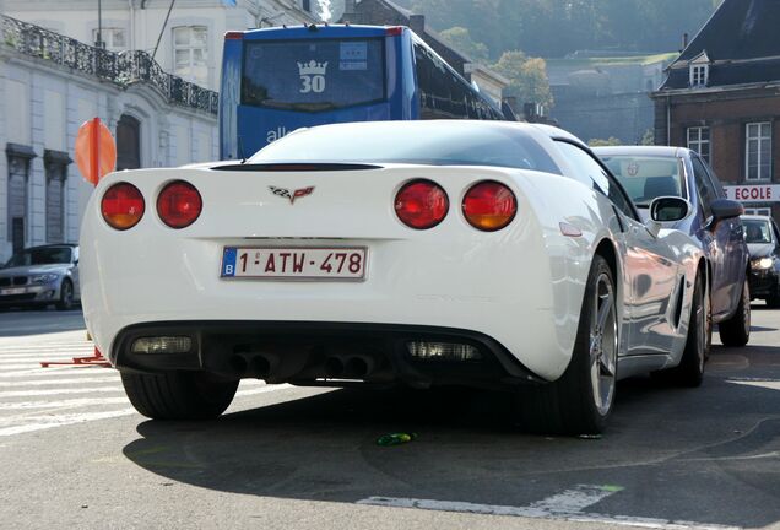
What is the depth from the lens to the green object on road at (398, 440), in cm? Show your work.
Opposite edges: (376, 441), (415, 436)
Physical span parallel to the image plane: about 15.8 cm
Span in the image = sqrt((415 - 376)^2 + (441 - 436)^2) = 39 px
Focal length: about 1500 px
Distance from the camera = focal length * physical span / span in the image = 1500 * 15.8 / 39 = 607.7 cm
